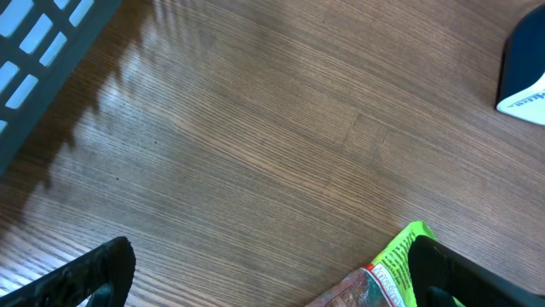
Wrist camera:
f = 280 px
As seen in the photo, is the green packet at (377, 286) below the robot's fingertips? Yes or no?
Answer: yes
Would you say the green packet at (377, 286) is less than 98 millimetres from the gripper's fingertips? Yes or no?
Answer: no
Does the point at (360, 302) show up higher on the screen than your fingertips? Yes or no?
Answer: no
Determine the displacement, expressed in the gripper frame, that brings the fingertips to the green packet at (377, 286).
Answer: right: 97 millimetres; down: 150 millimetres; forward: 105 millimetres
